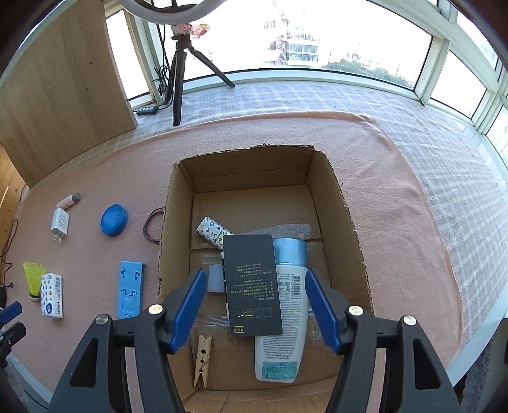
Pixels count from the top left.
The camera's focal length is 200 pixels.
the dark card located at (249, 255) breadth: 46 millimetres
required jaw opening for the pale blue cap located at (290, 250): 32 millimetres
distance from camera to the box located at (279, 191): 247 millimetres
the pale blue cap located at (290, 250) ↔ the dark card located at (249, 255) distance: 39 millimetres
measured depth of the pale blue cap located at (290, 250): 185 millimetres
